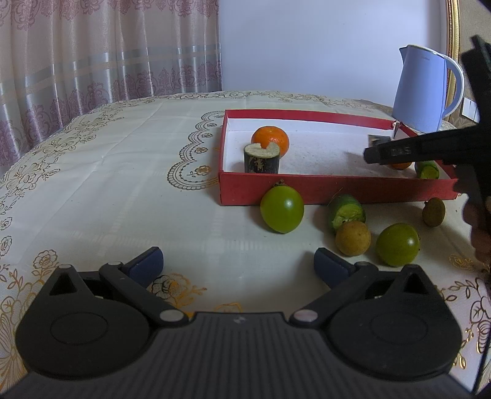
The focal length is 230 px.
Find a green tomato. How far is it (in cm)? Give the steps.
Pixel: (282, 205)
Endpoints: (266, 192), (298, 224)
Size in the image = sqrt((298 - 266)**2 + (224 - 192)**2) = 45 px
Physical size ~ 3.4 cm
Depth = focal length * physical size / size in the image = 230 * 3.4 / 45 = 17.4 cm
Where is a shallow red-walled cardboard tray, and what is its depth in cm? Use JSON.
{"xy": [239, 189], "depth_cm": 18.6}
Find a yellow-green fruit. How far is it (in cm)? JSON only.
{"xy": [353, 236], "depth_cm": 14.0}
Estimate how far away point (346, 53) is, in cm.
86.9
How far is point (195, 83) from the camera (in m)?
1.12
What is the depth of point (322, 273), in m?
0.12
